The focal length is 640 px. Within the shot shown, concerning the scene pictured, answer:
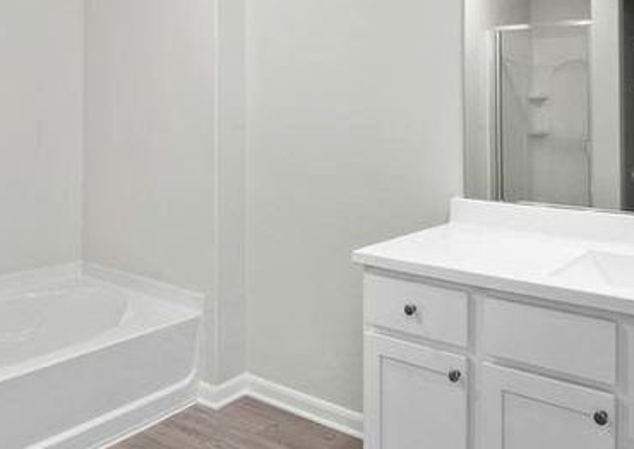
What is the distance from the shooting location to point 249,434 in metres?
2.90

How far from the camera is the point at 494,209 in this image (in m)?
2.21

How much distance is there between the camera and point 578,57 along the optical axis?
195cm

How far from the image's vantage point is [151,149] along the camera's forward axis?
3.32m

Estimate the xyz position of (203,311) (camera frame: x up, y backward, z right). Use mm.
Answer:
(-366, -3165, -490)

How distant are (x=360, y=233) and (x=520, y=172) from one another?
2.52 ft

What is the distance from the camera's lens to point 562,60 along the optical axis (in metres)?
1.99

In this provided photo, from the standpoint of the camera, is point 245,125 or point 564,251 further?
point 245,125

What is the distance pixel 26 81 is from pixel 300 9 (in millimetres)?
1610

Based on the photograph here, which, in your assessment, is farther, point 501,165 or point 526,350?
point 501,165

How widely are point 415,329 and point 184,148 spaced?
171 cm

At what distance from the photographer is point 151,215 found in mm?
3388

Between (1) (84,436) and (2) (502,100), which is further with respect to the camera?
(1) (84,436)

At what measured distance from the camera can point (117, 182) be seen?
11.7ft

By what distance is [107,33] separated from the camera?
3498mm

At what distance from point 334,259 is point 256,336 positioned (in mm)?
645

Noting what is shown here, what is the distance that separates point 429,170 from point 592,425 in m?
1.15

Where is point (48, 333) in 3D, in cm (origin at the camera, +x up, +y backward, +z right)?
(-49, -354, -127)

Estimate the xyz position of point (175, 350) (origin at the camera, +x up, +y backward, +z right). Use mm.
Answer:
(-530, -3146, -598)

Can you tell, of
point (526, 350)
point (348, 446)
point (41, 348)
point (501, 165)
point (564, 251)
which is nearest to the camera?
point (526, 350)

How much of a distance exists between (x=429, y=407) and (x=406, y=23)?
4.51 ft

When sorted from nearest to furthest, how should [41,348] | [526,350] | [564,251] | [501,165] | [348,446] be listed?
[526,350] → [564,251] → [501,165] → [348,446] → [41,348]

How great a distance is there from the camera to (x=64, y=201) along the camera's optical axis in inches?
148
